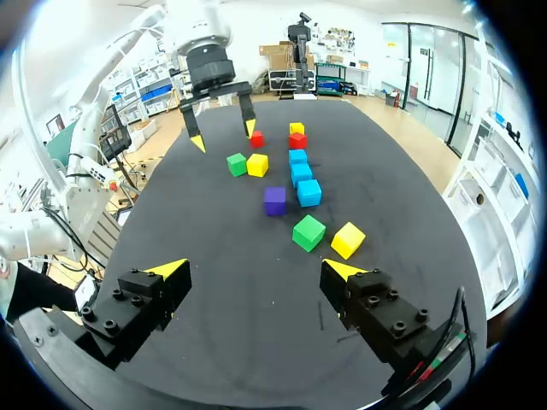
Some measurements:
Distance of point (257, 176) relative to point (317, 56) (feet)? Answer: 14.7 ft or so.
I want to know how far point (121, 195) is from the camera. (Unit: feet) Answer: Approximately 5.1 ft.
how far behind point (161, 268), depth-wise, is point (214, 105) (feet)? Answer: That's about 9.3 ft.
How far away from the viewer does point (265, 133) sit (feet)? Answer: About 1.5 ft from the camera.
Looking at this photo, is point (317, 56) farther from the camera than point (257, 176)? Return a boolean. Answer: true
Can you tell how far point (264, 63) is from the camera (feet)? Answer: 10.1 ft or so.
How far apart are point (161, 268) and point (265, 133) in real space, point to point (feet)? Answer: I get 1.5 ft.
